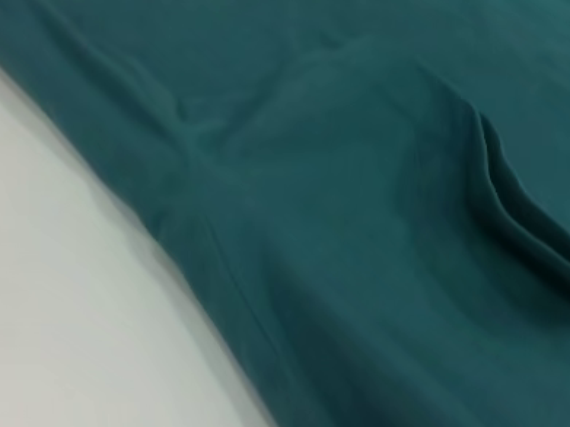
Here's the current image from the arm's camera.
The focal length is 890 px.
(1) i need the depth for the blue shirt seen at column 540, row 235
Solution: about 29.3 centimetres
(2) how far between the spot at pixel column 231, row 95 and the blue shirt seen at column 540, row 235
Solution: about 13.9 centimetres
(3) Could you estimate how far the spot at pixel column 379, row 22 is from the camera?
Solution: about 43.2 centimetres
